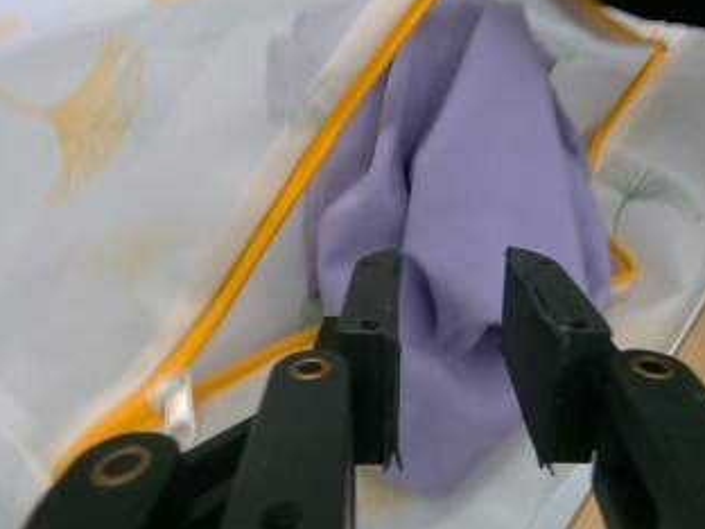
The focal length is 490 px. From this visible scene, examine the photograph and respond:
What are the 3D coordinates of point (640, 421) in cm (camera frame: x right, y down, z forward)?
(3.3, 1.8, 5.3)

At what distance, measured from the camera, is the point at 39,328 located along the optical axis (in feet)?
0.624

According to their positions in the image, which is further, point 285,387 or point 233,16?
point 233,16

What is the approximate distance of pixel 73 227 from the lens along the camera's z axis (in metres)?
0.221

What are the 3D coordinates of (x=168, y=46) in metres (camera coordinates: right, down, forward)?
(-0.114, -0.137, 0.318)

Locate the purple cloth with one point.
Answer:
[477,136]

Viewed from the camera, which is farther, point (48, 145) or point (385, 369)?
point (48, 145)

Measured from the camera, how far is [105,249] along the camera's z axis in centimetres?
21.3

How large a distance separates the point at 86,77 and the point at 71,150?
0.067 m

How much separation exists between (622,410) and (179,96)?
0.284 metres

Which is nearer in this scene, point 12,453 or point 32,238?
point 12,453

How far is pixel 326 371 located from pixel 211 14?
0.347 meters

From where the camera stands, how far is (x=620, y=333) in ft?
0.606

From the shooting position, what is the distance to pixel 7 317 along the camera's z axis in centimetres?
19.4

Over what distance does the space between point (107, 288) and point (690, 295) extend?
0.787 ft

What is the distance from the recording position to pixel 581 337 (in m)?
0.066

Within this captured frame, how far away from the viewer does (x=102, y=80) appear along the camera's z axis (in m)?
0.293

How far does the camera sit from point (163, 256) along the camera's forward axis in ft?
0.690
